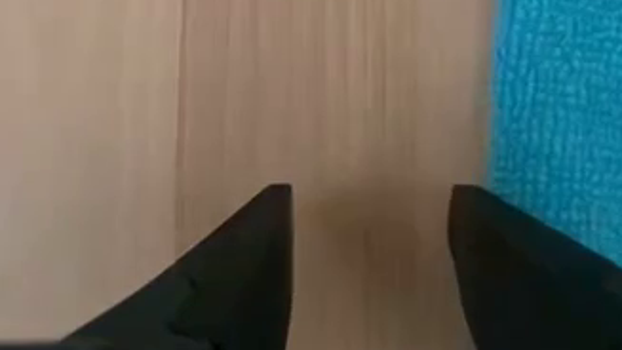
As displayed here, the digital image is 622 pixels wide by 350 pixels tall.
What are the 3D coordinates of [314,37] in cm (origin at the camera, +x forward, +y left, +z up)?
(11.5, -0.1, 2.6)

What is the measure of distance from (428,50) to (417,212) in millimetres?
29

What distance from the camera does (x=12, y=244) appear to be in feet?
0.430

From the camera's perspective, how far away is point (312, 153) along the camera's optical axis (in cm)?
11.6

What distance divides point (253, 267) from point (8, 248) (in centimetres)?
7.9

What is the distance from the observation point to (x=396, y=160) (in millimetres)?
112

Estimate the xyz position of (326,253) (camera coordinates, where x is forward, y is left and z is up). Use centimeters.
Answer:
(11.6, -0.3, -1.4)

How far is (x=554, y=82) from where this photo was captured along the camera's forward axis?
0.343 feet

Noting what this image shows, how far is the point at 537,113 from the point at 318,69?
0.131 ft

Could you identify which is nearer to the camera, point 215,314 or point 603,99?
point 215,314

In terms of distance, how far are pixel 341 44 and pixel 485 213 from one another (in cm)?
4.2

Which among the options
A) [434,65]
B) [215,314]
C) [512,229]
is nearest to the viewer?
[215,314]

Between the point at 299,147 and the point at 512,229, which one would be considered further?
the point at 299,147

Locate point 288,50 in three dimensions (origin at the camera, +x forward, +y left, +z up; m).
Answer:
(0.116, 0.004, 0.024)

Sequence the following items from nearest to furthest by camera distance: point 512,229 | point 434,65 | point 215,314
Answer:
point 215,314, point 512,229, point 434,65

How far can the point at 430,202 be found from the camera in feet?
0.364

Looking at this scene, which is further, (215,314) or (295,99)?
(295,99)

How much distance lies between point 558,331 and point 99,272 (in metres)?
0.090

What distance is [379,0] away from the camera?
0.112 meters

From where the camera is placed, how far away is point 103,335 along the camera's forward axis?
2.43 inches

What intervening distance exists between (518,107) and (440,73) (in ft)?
0.049

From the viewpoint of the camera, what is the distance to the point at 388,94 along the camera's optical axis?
11.2 cm

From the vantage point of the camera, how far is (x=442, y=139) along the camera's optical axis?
0.110 m
